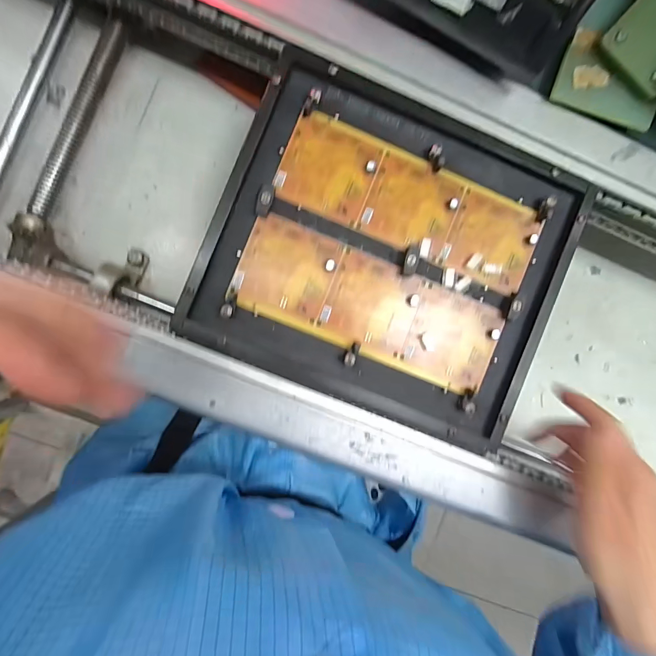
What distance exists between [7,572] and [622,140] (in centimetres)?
48.7

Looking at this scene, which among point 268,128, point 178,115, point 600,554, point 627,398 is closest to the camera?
point 600,554

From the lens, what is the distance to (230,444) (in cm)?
35.3

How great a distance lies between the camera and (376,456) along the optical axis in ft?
0.972

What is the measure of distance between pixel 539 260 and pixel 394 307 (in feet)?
0.411

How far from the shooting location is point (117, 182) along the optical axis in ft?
1.248

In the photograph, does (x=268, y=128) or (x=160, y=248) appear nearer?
(x=268, y=128)

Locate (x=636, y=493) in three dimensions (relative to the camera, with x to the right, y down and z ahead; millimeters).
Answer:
(197, 106, 244)

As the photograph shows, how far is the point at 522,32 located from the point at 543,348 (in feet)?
0.995

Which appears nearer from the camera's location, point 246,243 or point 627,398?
point 246,243

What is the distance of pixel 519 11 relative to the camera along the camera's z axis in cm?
24.9

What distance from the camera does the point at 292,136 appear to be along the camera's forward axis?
0.293 metres

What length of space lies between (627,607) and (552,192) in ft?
0.939

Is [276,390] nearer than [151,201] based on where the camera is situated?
Yes

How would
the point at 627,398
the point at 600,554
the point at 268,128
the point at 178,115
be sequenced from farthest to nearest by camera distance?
the point at 627,398, the point at 178,115, the point at 268,128, the point at 600,554

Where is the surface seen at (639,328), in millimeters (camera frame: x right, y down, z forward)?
(354, 0, 433)

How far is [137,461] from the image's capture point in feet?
1.098

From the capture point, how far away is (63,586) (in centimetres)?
18.8

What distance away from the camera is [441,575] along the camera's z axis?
3.337 ft

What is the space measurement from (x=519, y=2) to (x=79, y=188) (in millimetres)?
401

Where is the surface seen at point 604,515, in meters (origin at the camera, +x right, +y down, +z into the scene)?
(0.175, 0.118, 0.242)

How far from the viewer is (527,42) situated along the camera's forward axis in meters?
0.259

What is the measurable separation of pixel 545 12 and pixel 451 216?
134 millimetres
